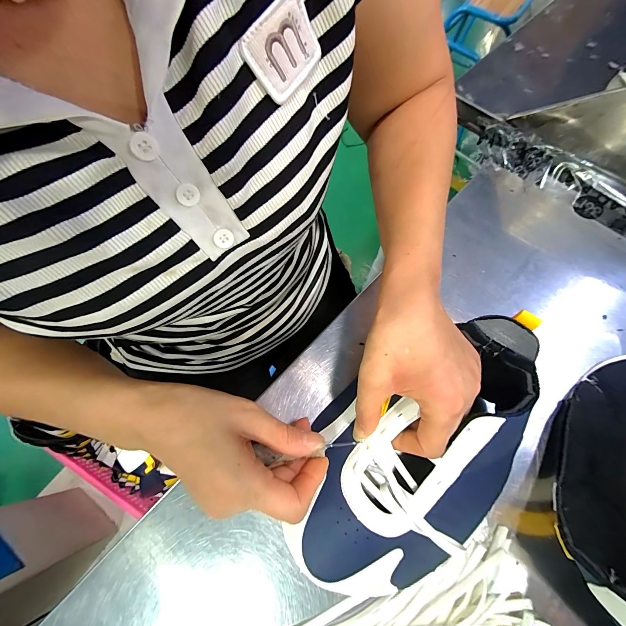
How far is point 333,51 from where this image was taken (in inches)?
5.99

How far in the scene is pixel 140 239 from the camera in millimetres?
146

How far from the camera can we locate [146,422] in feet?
0.596

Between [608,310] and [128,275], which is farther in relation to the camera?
[608,310]

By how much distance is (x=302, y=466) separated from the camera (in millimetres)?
202

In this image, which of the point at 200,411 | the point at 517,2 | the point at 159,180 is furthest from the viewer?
the point at 517,2

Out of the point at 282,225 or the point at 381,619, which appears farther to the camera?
the point at 381,619

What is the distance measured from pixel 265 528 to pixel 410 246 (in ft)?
0.849

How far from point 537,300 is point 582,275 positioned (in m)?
0.071

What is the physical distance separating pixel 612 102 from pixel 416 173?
0.299 m

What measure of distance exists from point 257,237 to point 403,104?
0.597ft

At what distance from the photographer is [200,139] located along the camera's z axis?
0.452ft

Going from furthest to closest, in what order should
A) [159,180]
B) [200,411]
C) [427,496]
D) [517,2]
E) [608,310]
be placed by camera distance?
[517,2]
[608,310]
[427,496]
[200,411]
[159,180]

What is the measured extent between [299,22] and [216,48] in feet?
0.151

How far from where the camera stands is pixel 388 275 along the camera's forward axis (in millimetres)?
211

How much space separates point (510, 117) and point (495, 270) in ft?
0.841

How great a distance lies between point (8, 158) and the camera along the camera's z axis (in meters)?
0.117

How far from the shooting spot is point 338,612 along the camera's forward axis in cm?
22.0

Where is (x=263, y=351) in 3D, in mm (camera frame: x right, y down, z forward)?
(-66, 52, 385)

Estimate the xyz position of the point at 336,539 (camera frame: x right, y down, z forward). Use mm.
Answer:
(17, 163, 208)

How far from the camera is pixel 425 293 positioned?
0.199 metres

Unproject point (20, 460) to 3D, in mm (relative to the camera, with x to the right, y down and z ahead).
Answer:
(-1056, 532, 1042)

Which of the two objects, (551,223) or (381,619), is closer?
(381,619)
